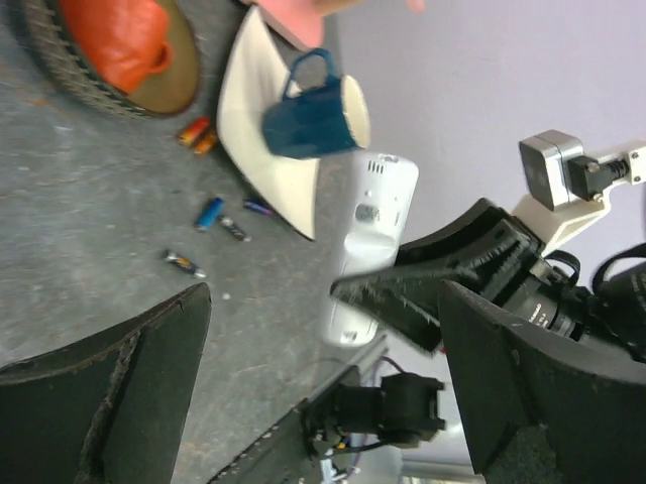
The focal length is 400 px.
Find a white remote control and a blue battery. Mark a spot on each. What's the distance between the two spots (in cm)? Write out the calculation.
White remote control: at (382, 182), depth ≈ 24.7 cm
Blue battery: at (212, 211), depth ≈ 36.9 cm
Offset across the image ≈ 14.2 cm
Depth offset = 36.9 - 24.7 = 12.2 cm
Distance = √(offset across the image² + depth offset²) = √(14.2² + 12.2²) = 18.7 cm
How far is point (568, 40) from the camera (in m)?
0.693
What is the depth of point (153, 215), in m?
0.315
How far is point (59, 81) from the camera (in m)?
0.256
